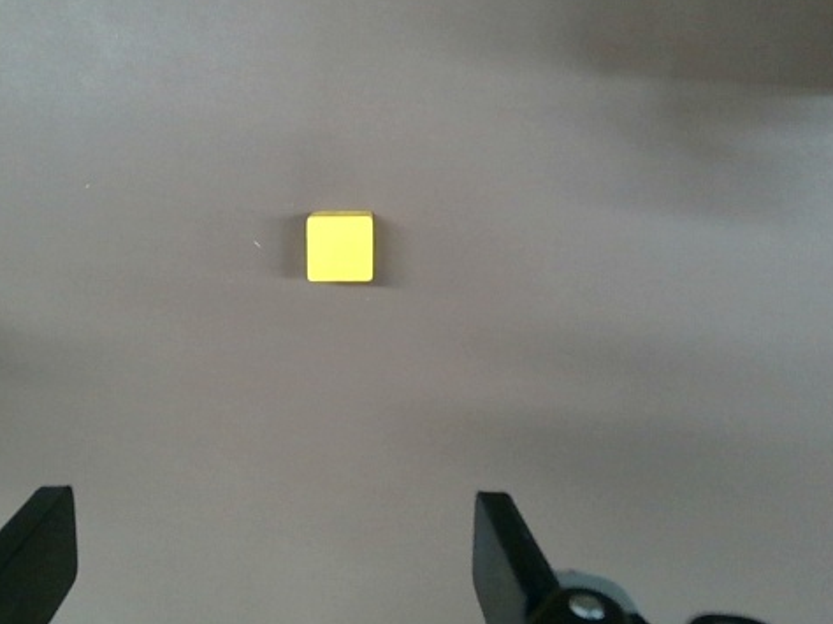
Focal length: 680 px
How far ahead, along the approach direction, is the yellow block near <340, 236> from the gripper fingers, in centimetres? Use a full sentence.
In the gripper's forward direction, the gap from the tips to the yellow block near <340, 236> measures 35.5 centimetres.

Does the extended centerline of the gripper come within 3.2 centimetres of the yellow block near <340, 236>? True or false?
False

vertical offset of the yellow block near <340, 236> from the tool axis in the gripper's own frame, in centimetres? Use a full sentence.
The up/down offset of the yellow block near <340, 236> from the tool axis, in the end effector's frame, is 3.8 centimetres up.

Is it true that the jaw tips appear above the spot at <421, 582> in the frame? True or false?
True.

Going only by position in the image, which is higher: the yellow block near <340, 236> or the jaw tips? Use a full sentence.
The yellow block near <340, 236> is higher in the image.

